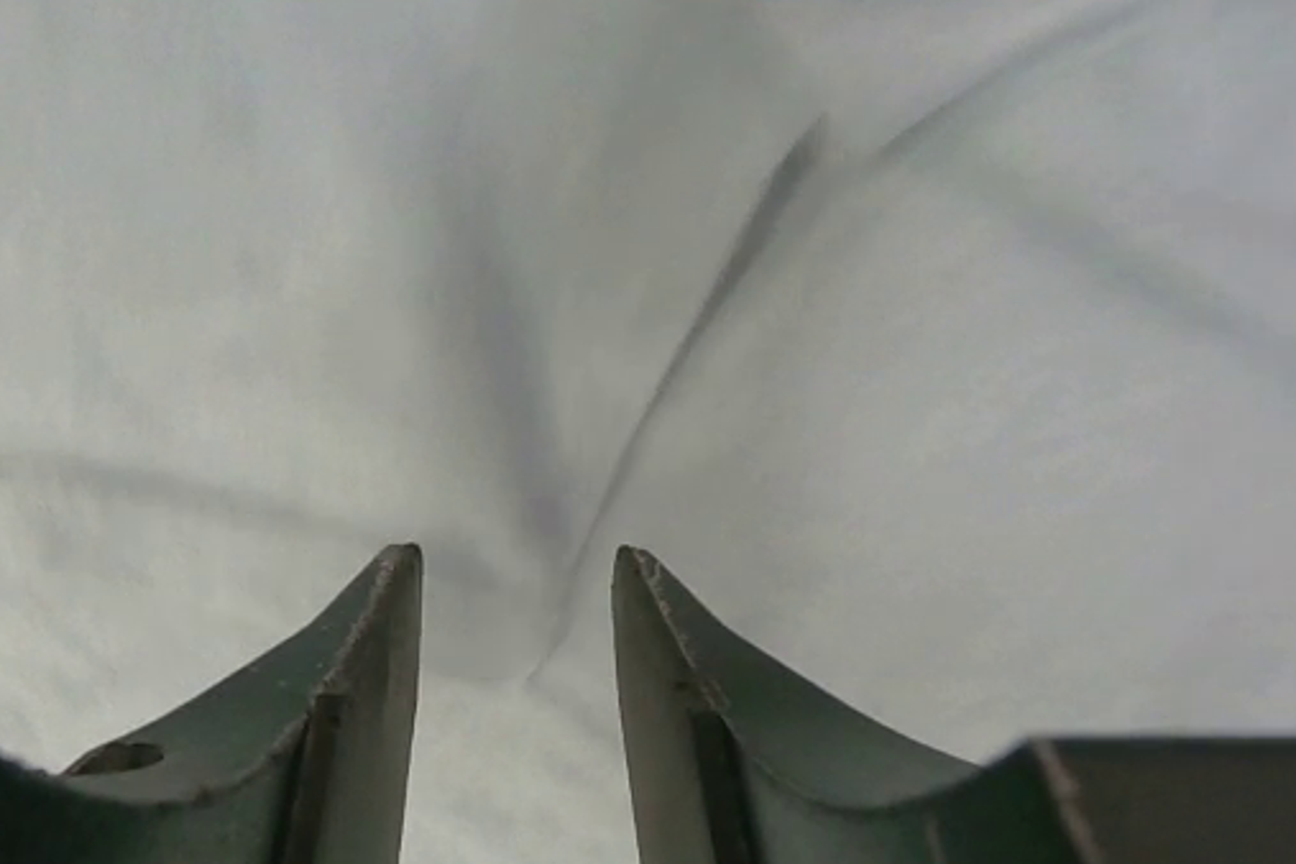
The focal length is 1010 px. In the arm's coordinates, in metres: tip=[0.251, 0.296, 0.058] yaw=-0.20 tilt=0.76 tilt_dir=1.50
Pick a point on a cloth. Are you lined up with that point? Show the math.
Cloth: pixel (218, 208)
Going straight down, the gripper lands at: (545, 515)
Offset right in the picture ≈ -0.062 m
Offset up in the picture ≈ 0.059 m
Picture right, in the arm's axes = (cos(yaw), sin(yaw)) = (cos(-0.20), sin(-0.20)) = (0.980, -0.199)
Picture up, in the arm's axes = (-sin(yaw), cos(yaw)) = (0.199, 0.980)
Move = offset right * picture right + offset up * picture up = -0.062 * (0.980, -0.199) + 0.059 * (0.199, 0.980) = (-0.049, 0.070) m
New position = tip + move = (0.251, 0.296) + (-0.049, 0.070) = (0.202, 0.366) m
Distance to move = sqrt((-0.049)^2 + 0.070^2) = 0.085 m
Lined up (within 0.02 m)? 0.085 >= 0.02, so no
